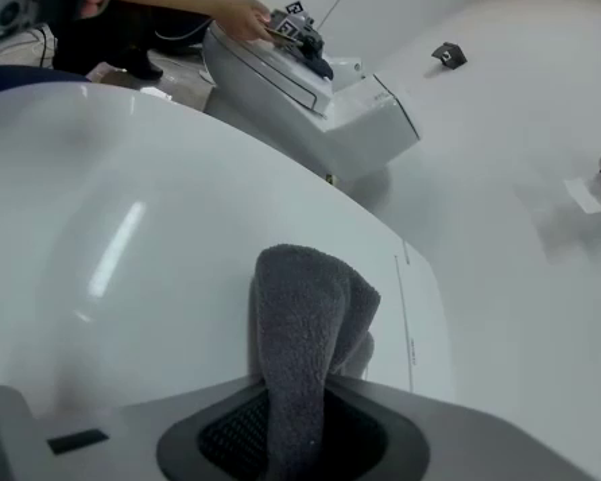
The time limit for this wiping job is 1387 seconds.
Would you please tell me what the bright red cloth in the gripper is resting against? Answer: The cloth in the gripper is actually grey, not bright red, and it is resting against a glossy white surface.
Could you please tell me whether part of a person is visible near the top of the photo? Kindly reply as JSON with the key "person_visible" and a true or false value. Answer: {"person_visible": true}
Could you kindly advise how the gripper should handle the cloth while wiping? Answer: Please keep a firm grip on the cloth and press it lightly so that the hard gripper doesn't scratch the surface.
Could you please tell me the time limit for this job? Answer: 1387 seconds
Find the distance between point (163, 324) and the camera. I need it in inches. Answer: 3.0
